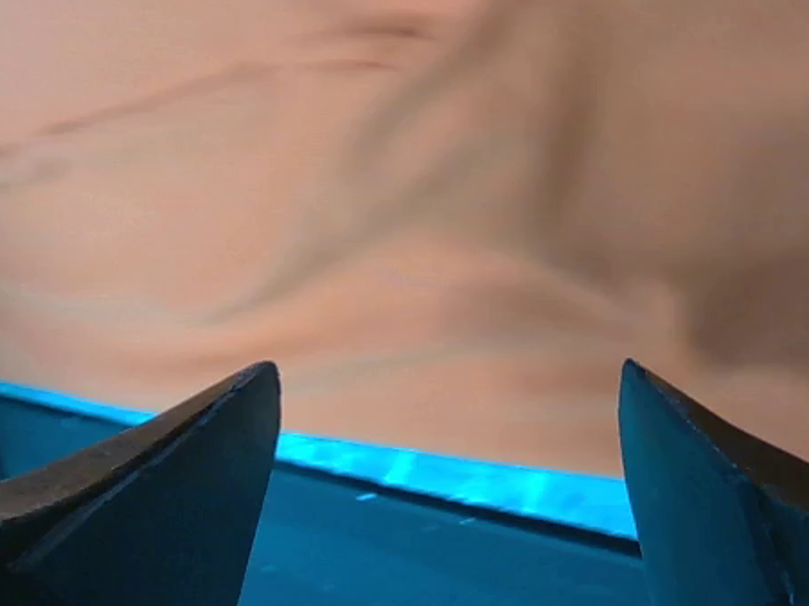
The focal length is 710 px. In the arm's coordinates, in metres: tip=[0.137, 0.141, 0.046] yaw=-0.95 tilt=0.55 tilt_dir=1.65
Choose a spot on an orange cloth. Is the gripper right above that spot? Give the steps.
Orange cloth: at (446, 142)
Going straight down, the gripper lands at: (518, 295)
Offset right in the image ≈ -0.018 m
Offset up in the image ≈ 0.036 m
Image right, in the arm's axes = (cos(yaw), sin(yaw)) = (cos(-0.95), sin(-0.95)) = (0.582, -0.813)
Image up, in the arm's axes = (-sin(yaw), cos(yaw)) = (0.813, 0.582)
Move = offset right × image right + offset up × image up = -0.018 × (0.582, -0.813) + 0.036 × (0.813, 0.582) = (0.019, 0.036) m
Goal = tip + move = (0.137, 0.141) + (0.019, 0.036) = (0.156, 0.177) m
Length of the move = √(0.019² + 0.036²) = 0.041 m
Lined up (within 0.02 m)? 0.041 ≥ 0.02, so no
